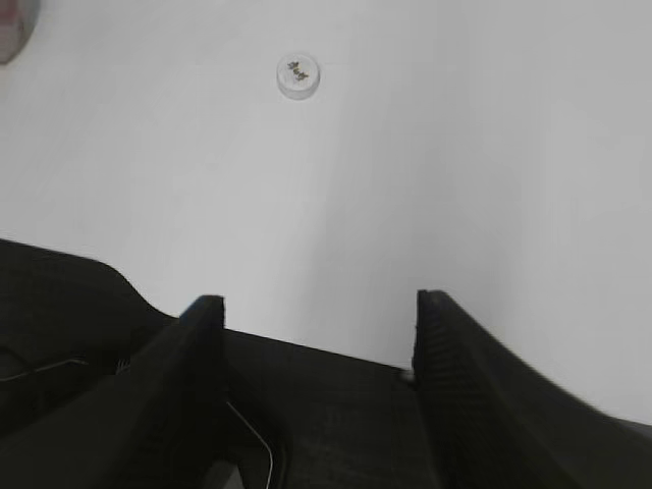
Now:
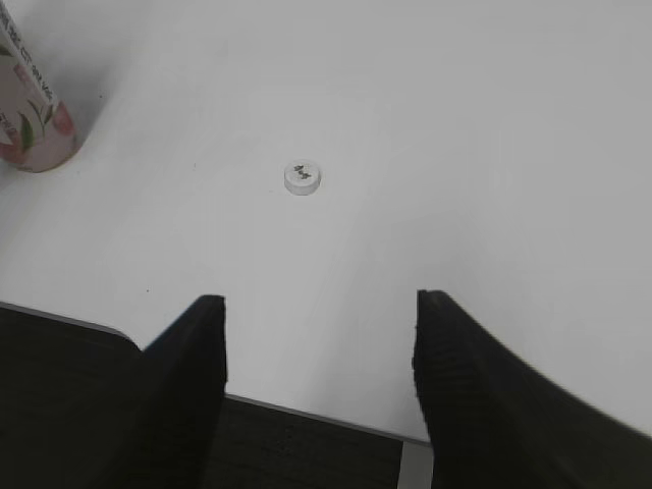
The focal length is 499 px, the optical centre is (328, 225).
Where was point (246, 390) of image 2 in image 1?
[243, 327]
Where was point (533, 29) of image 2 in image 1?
out of view
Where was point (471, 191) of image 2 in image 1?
[497, 94]
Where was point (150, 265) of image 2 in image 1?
[129, 188]
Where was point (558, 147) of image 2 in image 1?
[608, 34]
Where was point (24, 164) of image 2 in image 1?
out of view
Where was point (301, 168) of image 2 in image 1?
[296, 66]
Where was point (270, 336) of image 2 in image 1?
[266, 270]
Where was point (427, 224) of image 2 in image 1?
[442, 138]
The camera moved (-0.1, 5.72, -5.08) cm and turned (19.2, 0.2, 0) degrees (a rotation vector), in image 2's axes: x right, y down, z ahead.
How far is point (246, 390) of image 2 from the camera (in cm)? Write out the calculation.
Same point in image 1: (243, 327)
Lens distortion: small
Without the rotation = (243, 327) rotated by (-19.2, -0.2, 0) degrees = (229, 522)
Parallax in y = 522 − 390 = 132 px
Pixels from centre = 522 − 225 = 297 px
Depth = (focal length × move down − pixels from centre × move ahead) ÷ parallax = (499 × 5.72 − 297 × (-5.08)) ÷ 132 = (2854.28 − (-1508.76)) ÷ 132 = 4363.04 ÷ 132 = 33.1 cm
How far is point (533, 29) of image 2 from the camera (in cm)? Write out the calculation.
Same point in image 1: out of view, so can't triangulate
Estimated depth ≈ 50.8 cm
